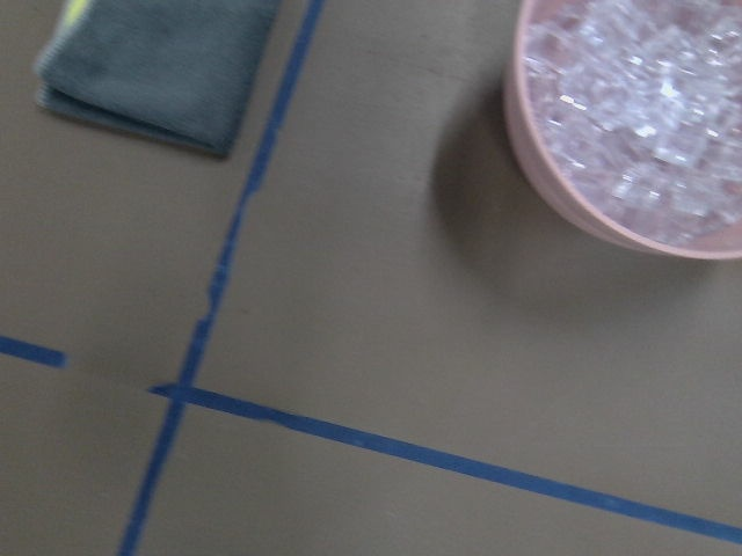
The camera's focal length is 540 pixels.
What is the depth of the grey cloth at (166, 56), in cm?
31.8
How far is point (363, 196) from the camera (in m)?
0.339
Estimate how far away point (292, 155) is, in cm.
33.5
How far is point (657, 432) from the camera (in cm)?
35.5
